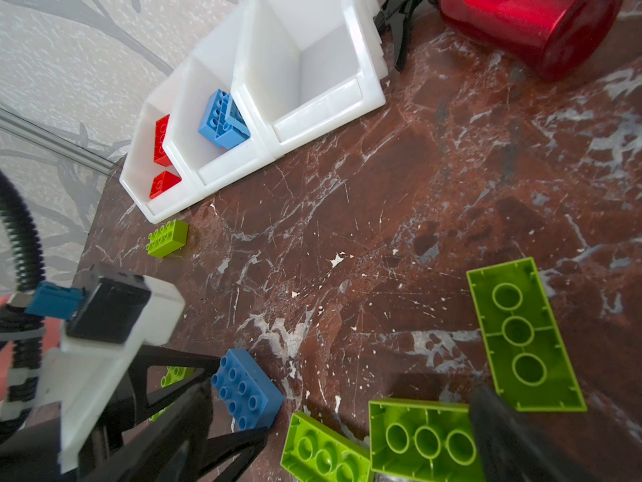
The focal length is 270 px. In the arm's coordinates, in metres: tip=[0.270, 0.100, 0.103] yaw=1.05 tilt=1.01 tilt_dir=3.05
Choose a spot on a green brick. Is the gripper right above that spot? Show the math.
Green brick: pixel (535, 380)
Where the gripper would land: (419, 385)
Offset right in the picture ≈ 0.060 m
Offset up in the picture ≈ 0.003 m
Picture right, in the arm's axes = (cos(yaw), sin(yaw)) = (cos(1.05), sin(1.05)) = (0.498, 0.867)
Picture up, in the arm's axes = (-sin(yaw), cos(yaw)) = (-0.867, 0.498)
Move = offset right * picture right + offset up * picture up = 0.060 * (0.498, 0.867) + 0.003 * (-0.867, 0.498) = (0.027, 0.054) m
Target = tip + move = (0.270, 0.100) + (0.027, 0.054) = (0.297, 0.154) m
Distance to move = sqrt(0.027^2 + 0.054^2) = 0.060 m
Lined up (within 0.02 m)? 0.060 >= 0.02, so no
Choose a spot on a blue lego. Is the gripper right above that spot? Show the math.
Blue lego: pixel (251, 397)
Where the gripper would land: (419, 385)
Offset right in the picture ≈ -0.124 m
Offset up in the picture ≈ -0.009 m
Picture right, in the arm's axes = (cos(yaw), sin(yaw)) = (cos(1.05), sin(1.05)) = (0.498, 0.867)
Picture up, in the arm's axes = (-sin(yaw), cos(yaw)) = (-0.867, 0.498)
Move = offset right * picture right + offset up * picture up = -0.124 * (0.498, 0.867) + (-0.009) * (-0.867, 0.498) = (-0.054, -0.112) m
Target = tip + move = (0.270, 0.100) + (-0.054, -0.112) = (0.216, -0.012) m
Distance to move = sqrt((-0.054)^2 + (-0.112)^2) = 0.124 m
Lined up (within 0.02 m)? 0.124 >= 0.02, so no
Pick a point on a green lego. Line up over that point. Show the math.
Green lego: pixel (168, 238)
Where the gripper would land: (419, 385)
Offset right in the picture ≈ -0.313 m
Offset up in the picture ≈ 0.164 m
Picture right, in the arm's axes = (cos(yaw), sin(yaw)) = (cos(1.05), sin(1.05)) = (0.498, 0.867)
Picture up, in the arm's axes = (-sin(yaw), cos(yaw)) = (-0.867, 0.498)
Move = offset right * picture right + offset up * picture up = -0.313 * (0.498, 0.867) + 0.164 * (-0.867, 0.498) = (-0.298, -0.190) m
Target = tip + move = (0.270, 0.100) + (-0.298, -0.190) = (-0.028, -0.090) m
Distance to move = sqrt((-0.298)^2 + (-0.190)^2) = 0.353 m
Lined up to begin with (within 0.02 m)? 0.353 >= 0.02, so no
